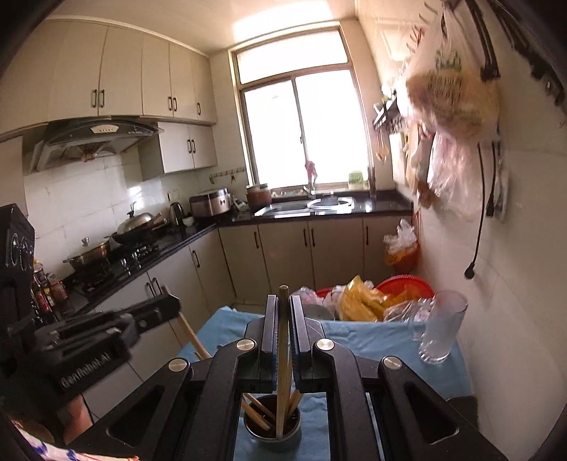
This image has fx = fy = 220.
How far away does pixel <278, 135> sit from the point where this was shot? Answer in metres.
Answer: 1.907 metres
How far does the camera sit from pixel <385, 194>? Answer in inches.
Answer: 63.7 inches
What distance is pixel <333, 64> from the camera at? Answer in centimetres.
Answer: 143.6 centimetres
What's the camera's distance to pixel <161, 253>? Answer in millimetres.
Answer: 1182 millimetres
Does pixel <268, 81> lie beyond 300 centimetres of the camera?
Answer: No
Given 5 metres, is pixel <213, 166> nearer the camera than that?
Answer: Yes
